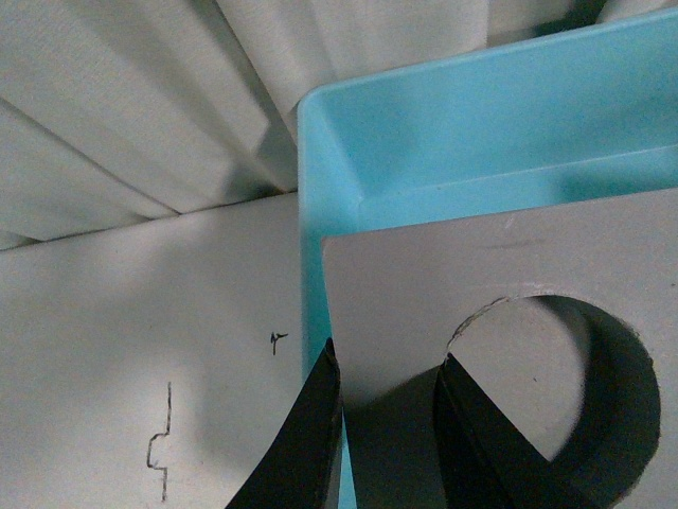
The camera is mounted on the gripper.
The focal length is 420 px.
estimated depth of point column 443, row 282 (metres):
0.091
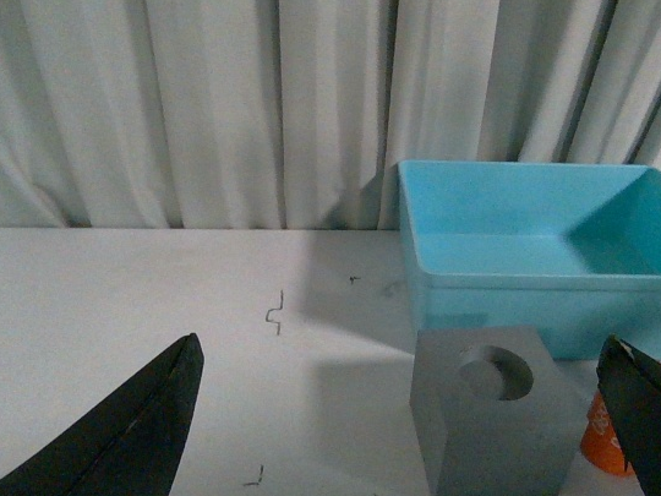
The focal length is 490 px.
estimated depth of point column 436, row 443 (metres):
0.316
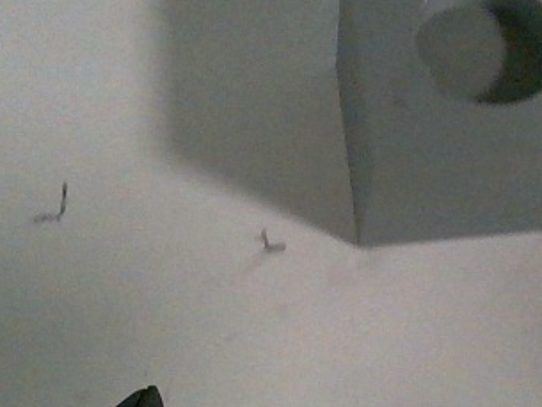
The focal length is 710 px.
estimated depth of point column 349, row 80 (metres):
0.270
